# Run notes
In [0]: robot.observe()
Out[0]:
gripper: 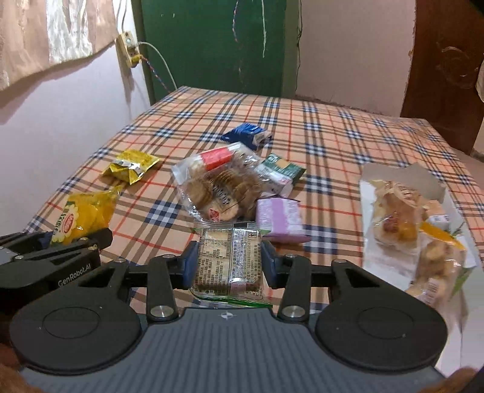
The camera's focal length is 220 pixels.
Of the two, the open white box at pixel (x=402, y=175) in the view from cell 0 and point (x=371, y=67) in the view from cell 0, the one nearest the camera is the open white box at pixel (x=402, y=175) in the view from cell 0.
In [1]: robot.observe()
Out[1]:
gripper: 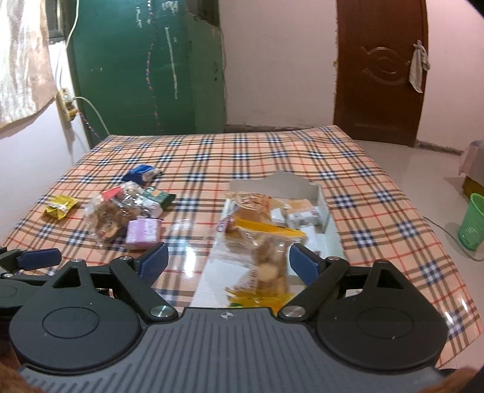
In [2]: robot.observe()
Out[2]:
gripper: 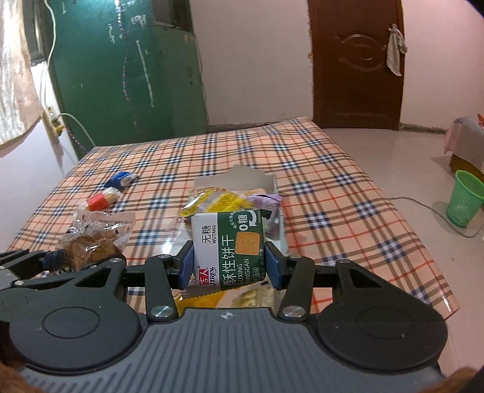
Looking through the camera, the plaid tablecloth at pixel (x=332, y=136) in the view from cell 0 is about 417 mm away.
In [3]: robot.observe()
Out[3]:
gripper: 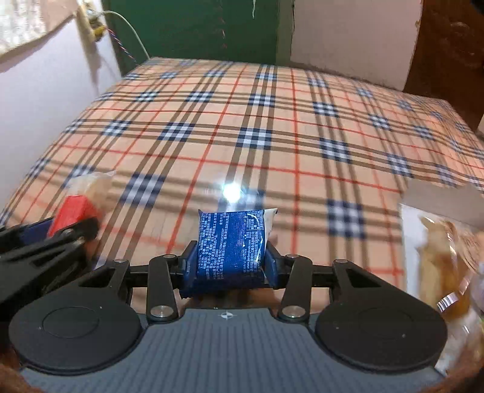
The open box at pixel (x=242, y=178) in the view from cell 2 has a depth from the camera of 441 mm.
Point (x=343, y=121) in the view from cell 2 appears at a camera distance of 1663 mm.
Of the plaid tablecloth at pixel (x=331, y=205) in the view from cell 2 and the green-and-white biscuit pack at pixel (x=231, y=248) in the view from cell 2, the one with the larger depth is the plaid tablecloth.
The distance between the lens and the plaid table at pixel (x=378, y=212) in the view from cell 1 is 351 mm.
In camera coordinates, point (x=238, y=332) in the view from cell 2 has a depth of 48 mm.
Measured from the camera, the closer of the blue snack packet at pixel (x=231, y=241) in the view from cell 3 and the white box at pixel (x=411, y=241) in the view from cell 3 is the blue snack packet.
